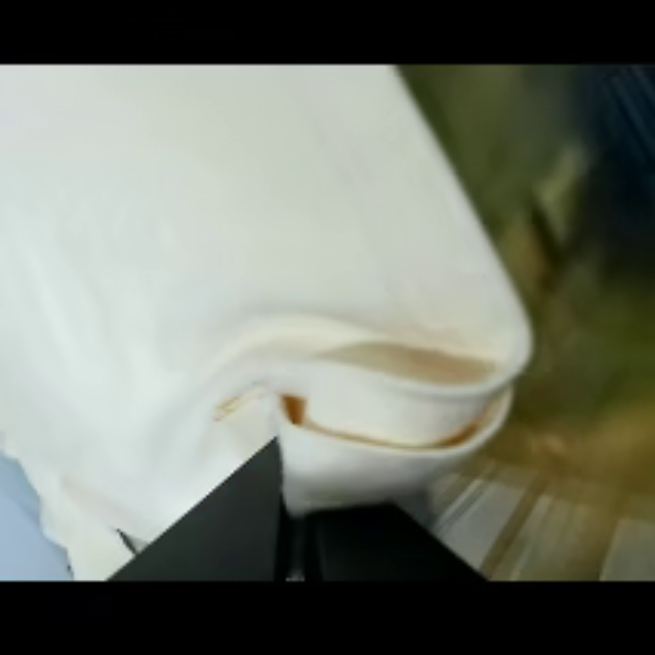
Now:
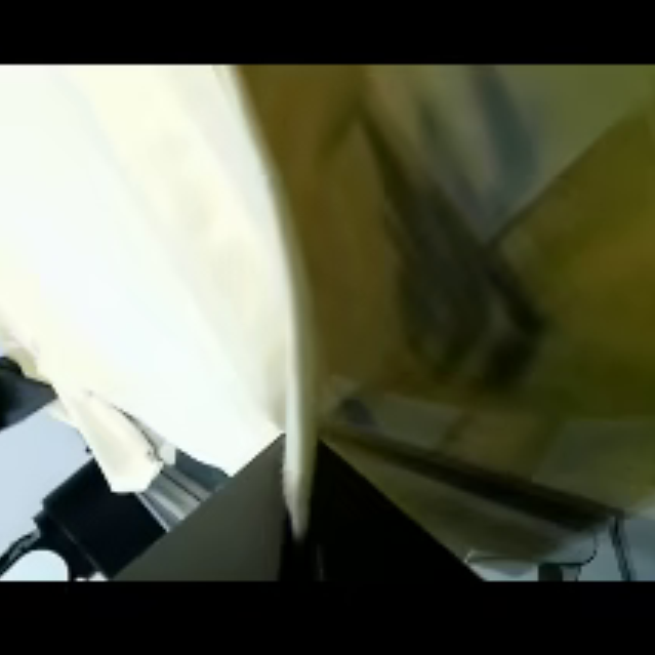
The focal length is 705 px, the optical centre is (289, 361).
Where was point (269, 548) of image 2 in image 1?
on the gripper
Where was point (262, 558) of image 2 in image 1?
on the gripper
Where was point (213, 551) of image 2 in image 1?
on the gripper
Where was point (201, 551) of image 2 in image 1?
on the gripper
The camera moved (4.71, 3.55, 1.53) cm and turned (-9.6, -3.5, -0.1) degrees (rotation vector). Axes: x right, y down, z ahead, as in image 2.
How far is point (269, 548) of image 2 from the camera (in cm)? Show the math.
Match in image 1: it moves with the camera, so can't triangulate
Depth ≈ 13.9 cm
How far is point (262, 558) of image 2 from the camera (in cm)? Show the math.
Match in image 1: it moves with the camera, so can't triangulate
Depth ≈ 13.5 cm
